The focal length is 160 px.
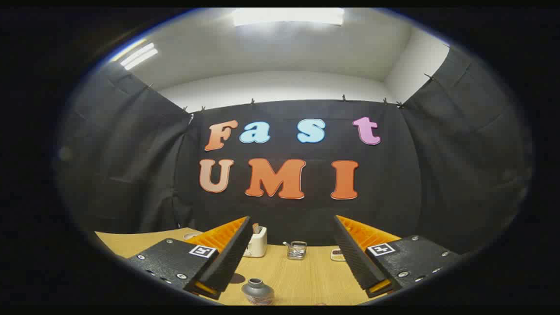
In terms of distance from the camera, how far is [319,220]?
2.738ft

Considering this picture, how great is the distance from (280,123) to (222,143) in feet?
1.484

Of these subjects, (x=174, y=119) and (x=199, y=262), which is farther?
(x=174, y=119)

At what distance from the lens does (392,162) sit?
83.5 cm

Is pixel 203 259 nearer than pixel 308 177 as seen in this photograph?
Yes

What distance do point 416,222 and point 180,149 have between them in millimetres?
1850

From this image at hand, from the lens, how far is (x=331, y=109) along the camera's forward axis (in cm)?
102.0

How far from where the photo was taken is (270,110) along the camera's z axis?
111.1 cm

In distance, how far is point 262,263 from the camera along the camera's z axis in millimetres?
599

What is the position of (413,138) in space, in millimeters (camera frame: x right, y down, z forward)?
(946, -170, 837)

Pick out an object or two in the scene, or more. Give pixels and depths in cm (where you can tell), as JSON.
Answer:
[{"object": "wooden table", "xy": [307, 279], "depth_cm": 43.7}, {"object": "dark round coaster", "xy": [237, 277]}, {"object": "white holder", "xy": [256, 242], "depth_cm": 65.4}, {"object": "clear glass cup", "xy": [296, 250]}]

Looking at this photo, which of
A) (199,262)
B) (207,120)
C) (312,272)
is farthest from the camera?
(207,120)

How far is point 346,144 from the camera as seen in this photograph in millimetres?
929

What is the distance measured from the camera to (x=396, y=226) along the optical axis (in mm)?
709

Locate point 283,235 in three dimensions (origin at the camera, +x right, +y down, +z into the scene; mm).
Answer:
(17, 533, 848)

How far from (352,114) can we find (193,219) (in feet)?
4.765

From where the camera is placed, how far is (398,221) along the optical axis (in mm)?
716

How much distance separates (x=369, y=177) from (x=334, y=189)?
235 mm
